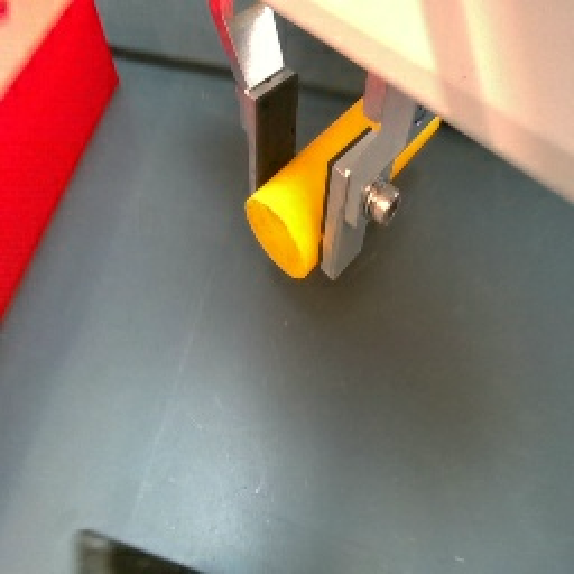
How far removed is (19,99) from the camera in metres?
0.163

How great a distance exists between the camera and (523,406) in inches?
5.61

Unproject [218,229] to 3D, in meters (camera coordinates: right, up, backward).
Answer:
(-0.032, 0.023, -0.184)

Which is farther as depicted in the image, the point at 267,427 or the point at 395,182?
the point at 395,182

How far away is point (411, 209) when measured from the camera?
18.9cm

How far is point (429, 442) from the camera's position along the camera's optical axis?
13.7cm

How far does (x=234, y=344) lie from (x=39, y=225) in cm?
11.6

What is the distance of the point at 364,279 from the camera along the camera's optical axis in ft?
0.559

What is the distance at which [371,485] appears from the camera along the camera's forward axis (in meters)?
0.130

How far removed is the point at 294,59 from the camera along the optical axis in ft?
0.739

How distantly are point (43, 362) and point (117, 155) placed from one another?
0.334 feet

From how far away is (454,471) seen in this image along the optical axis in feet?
0.434

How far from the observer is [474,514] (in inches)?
4.96

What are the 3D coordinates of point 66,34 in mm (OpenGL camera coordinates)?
(-117, 105, -190)

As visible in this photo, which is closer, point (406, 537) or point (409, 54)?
point (409, 54)

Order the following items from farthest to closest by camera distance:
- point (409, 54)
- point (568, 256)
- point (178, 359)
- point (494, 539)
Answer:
1. point (568, 256)
2. point (178, 359)
3. point (494, 539)
4. point (409, 54)

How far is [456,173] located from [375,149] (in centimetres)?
12.1

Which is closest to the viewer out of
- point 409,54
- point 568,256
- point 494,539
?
point 409,54

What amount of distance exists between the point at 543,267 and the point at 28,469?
9.39 inches

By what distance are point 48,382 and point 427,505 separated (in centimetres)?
15.7

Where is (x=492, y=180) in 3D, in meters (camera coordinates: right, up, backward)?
(0.121, 0.047, -0.198)

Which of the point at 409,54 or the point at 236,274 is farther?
the point at 236,274

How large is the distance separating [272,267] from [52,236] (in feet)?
0.385
